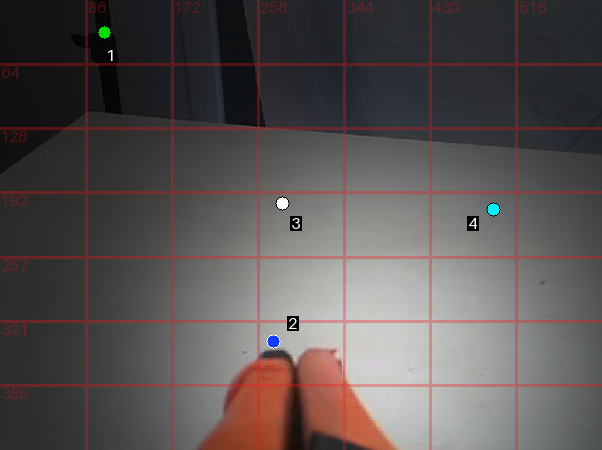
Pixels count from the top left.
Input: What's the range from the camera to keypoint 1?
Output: 77.0 cm
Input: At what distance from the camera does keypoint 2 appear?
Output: 40.7 cm
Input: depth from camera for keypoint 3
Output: 56.0 cm
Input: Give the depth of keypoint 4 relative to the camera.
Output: 55.1 cm
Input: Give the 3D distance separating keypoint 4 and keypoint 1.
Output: 51.2 cm
